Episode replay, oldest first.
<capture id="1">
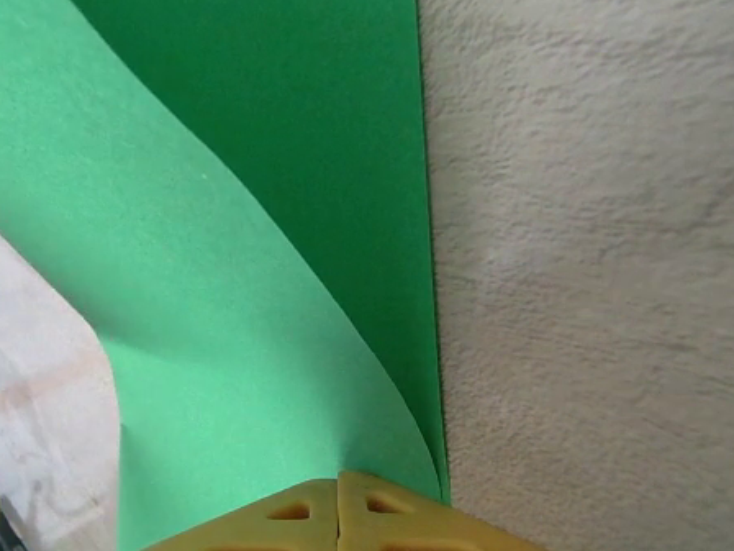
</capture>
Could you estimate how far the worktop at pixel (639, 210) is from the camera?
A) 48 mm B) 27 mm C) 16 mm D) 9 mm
A)
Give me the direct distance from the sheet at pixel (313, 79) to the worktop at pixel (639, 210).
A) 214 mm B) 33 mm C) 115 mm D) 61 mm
B)
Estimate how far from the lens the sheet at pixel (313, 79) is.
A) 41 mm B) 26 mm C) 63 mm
C)
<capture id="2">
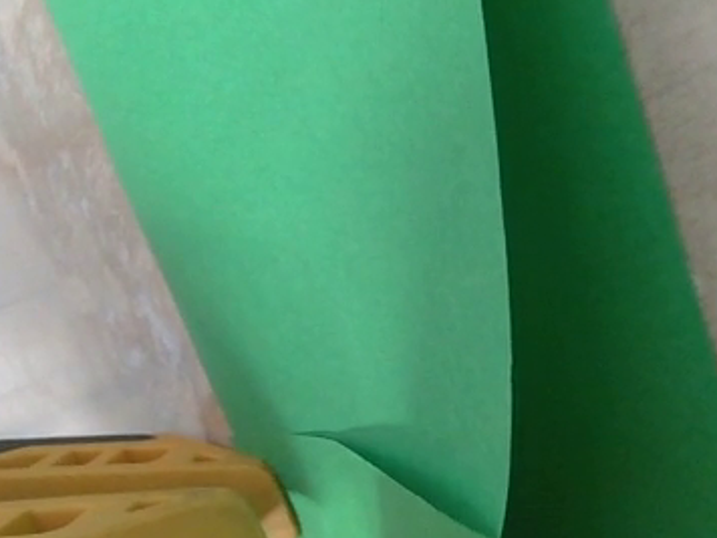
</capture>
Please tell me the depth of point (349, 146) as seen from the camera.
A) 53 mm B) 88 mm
B)
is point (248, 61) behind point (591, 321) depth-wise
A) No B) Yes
B)
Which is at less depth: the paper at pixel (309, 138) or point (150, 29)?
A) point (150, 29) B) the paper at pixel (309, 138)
B)
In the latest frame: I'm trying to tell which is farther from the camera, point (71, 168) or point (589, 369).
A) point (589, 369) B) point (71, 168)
B)
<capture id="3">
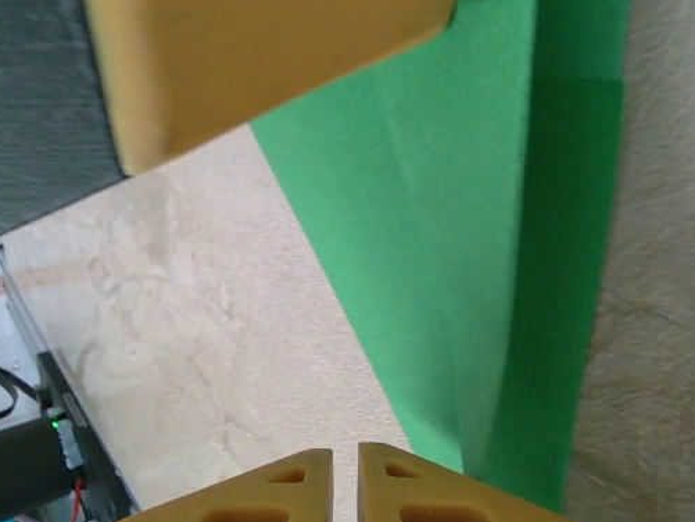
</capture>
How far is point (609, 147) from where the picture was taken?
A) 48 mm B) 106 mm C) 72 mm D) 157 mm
C)
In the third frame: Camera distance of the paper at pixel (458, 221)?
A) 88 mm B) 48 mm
A)
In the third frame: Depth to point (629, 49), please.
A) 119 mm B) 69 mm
B)
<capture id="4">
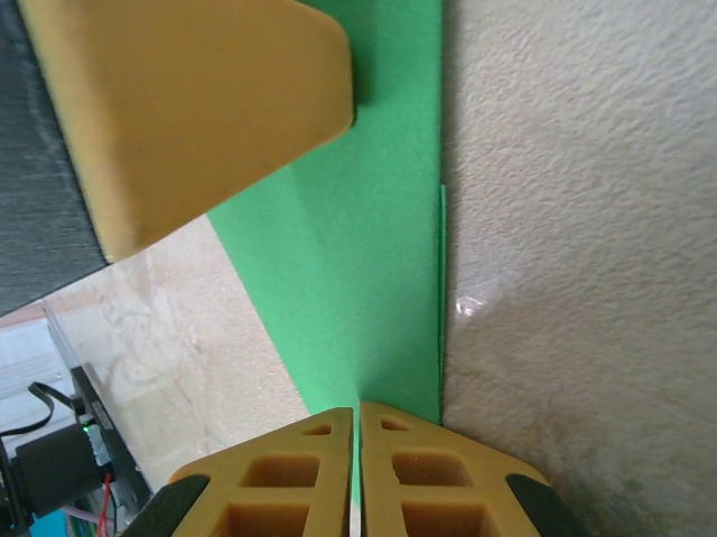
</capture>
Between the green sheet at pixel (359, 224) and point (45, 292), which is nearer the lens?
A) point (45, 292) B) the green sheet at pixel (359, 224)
A)
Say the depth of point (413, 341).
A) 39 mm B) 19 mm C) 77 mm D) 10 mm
C)
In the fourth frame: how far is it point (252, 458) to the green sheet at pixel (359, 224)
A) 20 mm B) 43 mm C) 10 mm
B)
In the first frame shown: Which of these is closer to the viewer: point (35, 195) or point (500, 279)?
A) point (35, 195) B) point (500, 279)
B)
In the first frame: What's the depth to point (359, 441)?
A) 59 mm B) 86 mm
B)
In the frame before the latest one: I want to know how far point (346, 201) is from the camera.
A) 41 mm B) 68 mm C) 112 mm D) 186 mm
C)
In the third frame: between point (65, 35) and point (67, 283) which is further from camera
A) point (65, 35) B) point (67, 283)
B)
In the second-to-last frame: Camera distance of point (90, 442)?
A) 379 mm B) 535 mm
A)
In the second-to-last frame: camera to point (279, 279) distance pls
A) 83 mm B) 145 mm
B)
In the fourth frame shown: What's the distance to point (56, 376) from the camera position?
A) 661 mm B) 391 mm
A)
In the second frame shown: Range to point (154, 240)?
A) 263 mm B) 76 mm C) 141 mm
C)
